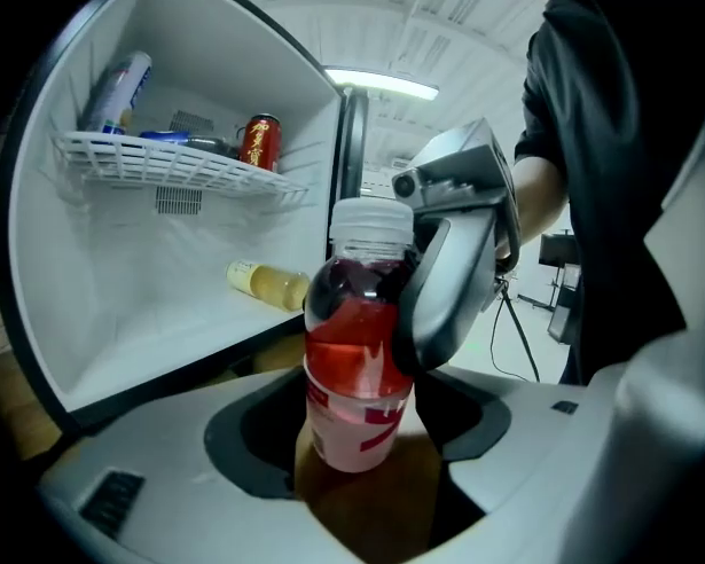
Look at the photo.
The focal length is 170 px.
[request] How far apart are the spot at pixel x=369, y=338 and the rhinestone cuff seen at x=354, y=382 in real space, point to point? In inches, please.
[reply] not in frame
